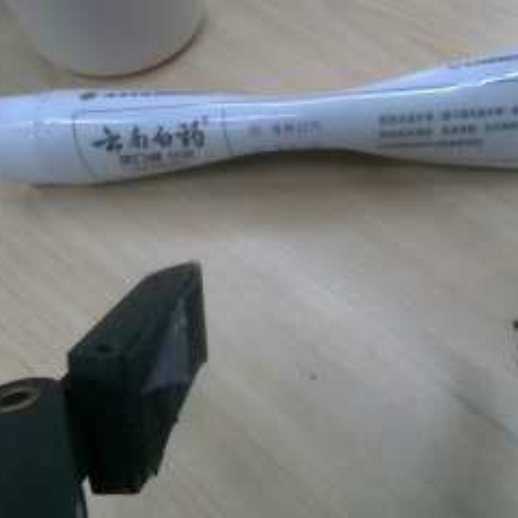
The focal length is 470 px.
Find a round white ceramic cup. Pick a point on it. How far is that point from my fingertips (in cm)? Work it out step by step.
Where the fingertips would meet: pixel (357, 286), depth ≈ 11.2 cm
Round white ceramic cup: pixel (98, 37), depth ≈ 16.7 cm
Ahead = object depth - fingertip depth = 16.7 - 11.2 = 5.5 cm
Right of the fingertips ≈ -8.8 cm
Down from the fingertips ≈ -8.6 cm
Straight-line distance = sqrt(ahead^2 + right^2 + down^2) = sqrt(5.5^2 + (-8.8)^2 + (-8.6)^2) = 13.5 cm
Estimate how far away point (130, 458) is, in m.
0.065
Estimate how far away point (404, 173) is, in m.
0.157
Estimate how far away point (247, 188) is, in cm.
15.6
